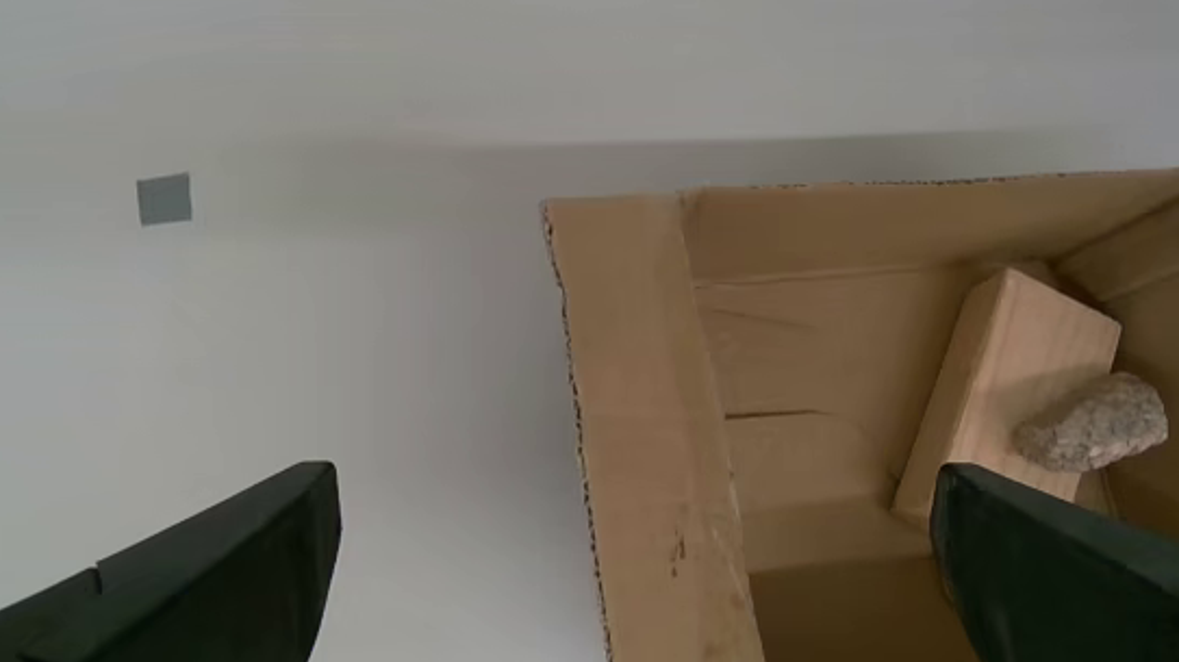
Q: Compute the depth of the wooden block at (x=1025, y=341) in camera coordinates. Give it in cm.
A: That's 38.0 cm.
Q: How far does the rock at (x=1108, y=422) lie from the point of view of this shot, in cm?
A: It's 34.1 cm away.
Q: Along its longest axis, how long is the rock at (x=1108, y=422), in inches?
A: My estimate is 2.3 in.
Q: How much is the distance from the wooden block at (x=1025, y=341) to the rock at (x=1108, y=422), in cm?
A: The distance is about 5.2 cm.
